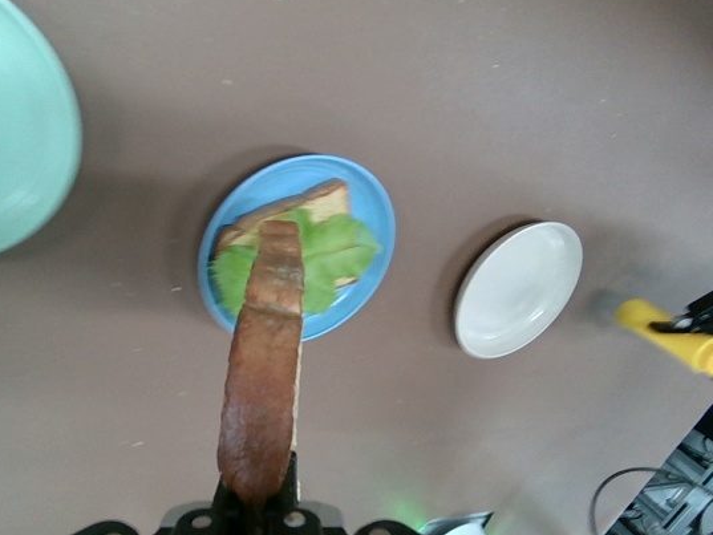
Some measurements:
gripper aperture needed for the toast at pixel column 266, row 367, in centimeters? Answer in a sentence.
The width of the toast at pixel column 266, row 367 is 1.8 cm.
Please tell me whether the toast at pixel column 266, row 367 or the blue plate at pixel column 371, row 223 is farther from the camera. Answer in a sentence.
Measured from the camera, the farther of the toast at pixel column 266, row 367 and the blue plate at pixel column 371, row 223 is the blue plate.
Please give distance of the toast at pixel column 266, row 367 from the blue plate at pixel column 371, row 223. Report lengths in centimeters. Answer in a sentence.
The distance separating the toast at pixel column 266, row 367 and the blue plate at pixel column 371, row 223 is roughly 41.0 cm.
